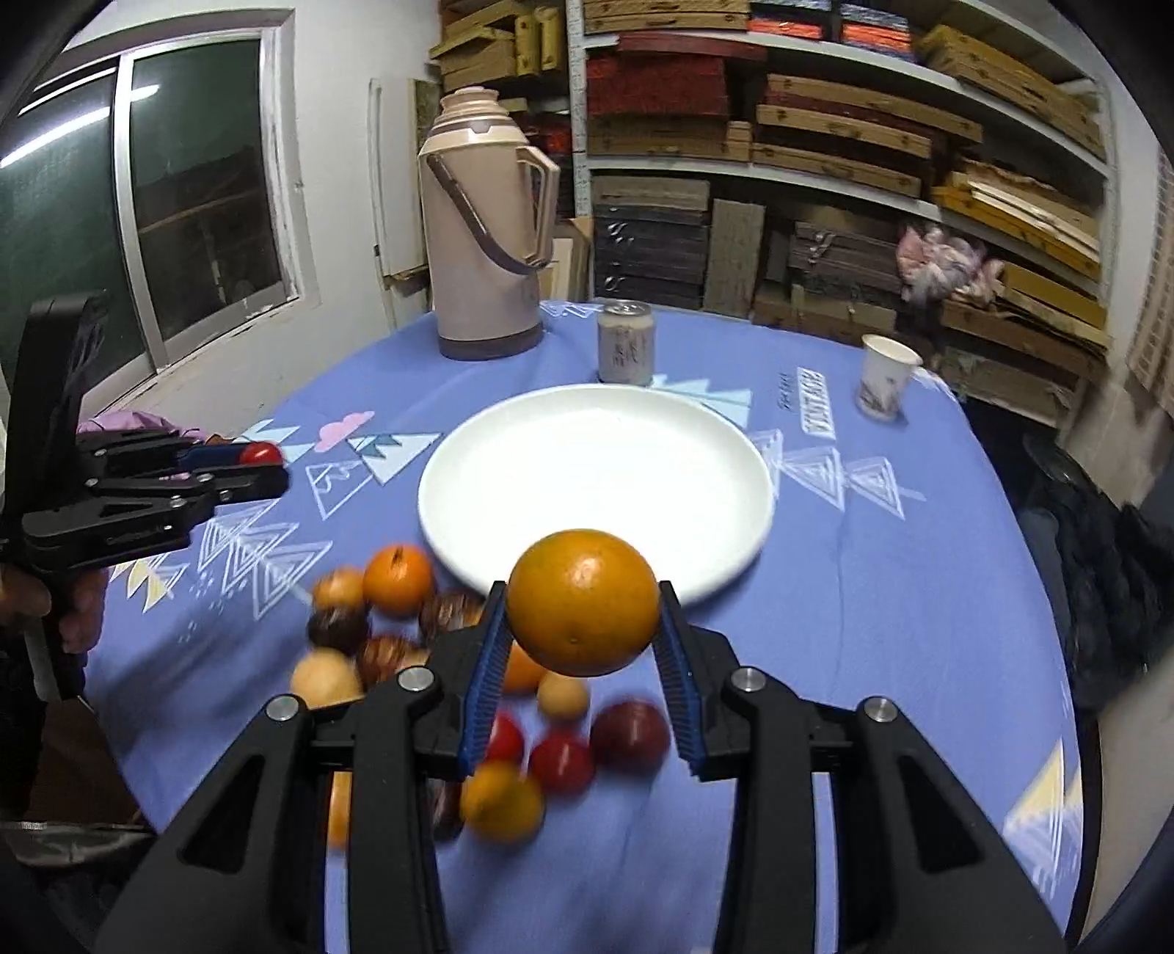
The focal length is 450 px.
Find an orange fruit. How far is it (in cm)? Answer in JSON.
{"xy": [583, 602], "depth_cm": 9.5}
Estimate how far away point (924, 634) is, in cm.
22.5
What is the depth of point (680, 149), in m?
1.070
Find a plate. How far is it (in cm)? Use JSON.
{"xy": [593, 483], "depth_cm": 35.8}
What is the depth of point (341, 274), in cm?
129.3
